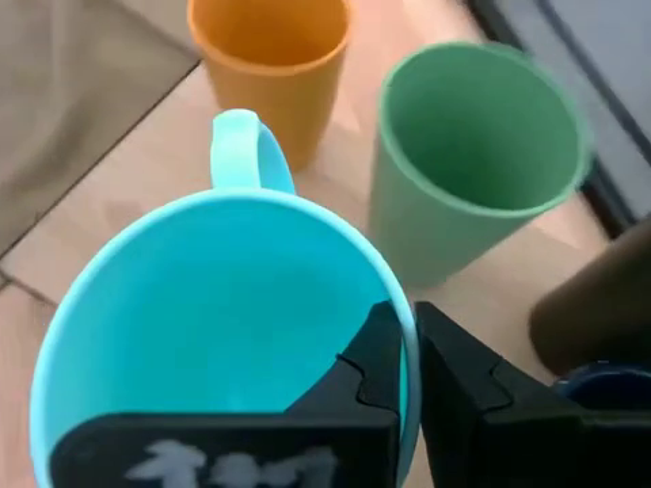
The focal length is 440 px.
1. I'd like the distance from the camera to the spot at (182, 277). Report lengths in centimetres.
12.4 centimetres from the camera.
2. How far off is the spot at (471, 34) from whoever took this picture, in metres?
Its depth is about 0.405 metres.
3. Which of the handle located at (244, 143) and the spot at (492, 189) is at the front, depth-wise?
The handle located at (244, 143) is closer.
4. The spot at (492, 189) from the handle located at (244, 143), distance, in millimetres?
About 145 millimetres.
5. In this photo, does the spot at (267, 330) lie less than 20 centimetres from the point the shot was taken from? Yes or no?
yes
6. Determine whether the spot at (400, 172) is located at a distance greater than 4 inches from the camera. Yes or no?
yes
